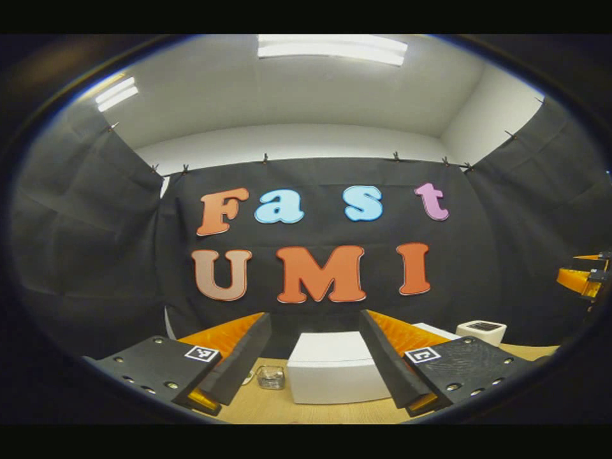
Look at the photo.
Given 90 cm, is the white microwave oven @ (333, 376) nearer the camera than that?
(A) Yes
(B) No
(A)
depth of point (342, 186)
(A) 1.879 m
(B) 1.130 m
(B)
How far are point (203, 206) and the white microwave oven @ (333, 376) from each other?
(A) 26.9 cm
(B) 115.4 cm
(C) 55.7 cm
(B)
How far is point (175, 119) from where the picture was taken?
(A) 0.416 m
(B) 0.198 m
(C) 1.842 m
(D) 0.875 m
(C)
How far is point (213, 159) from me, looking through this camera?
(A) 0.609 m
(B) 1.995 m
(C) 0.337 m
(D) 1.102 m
(B)
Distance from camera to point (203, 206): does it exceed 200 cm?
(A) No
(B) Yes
(A)
